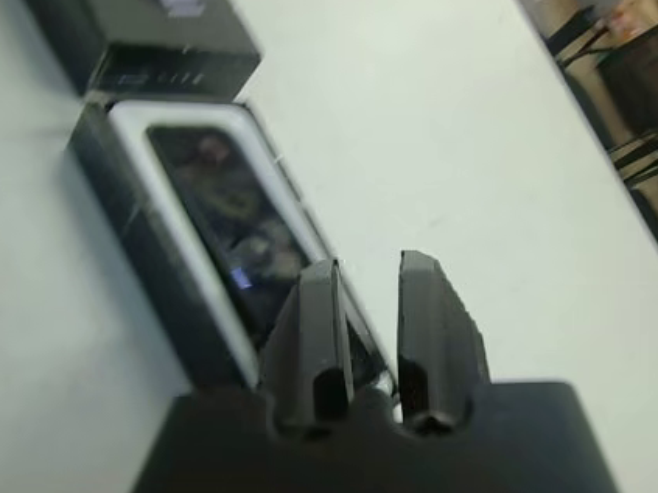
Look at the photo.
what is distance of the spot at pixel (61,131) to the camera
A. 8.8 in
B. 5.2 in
B

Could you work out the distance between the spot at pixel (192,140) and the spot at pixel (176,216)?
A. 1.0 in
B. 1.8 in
A

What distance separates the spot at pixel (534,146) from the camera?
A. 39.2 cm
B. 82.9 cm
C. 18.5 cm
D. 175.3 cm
A

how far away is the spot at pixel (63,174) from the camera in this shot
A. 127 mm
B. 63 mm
A

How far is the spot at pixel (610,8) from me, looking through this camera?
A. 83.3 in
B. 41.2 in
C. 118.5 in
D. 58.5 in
A

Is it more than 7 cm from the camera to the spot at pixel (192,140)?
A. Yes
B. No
A

